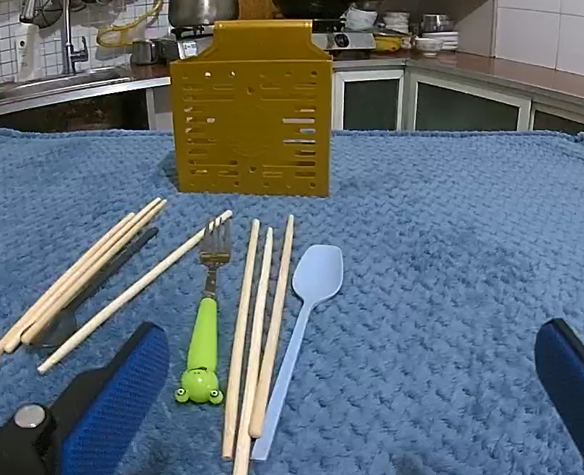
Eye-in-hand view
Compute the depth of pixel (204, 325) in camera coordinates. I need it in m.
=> Pixel (204, 325) sits about 0.25 metres away.
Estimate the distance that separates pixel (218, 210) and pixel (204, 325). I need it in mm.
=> 167 millimetres
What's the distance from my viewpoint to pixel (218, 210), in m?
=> Looks like 0.40 metres.
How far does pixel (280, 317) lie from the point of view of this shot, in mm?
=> I'd say 266 millimetres.
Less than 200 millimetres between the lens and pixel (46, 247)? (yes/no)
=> no
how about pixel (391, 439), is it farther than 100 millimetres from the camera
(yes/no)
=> yes
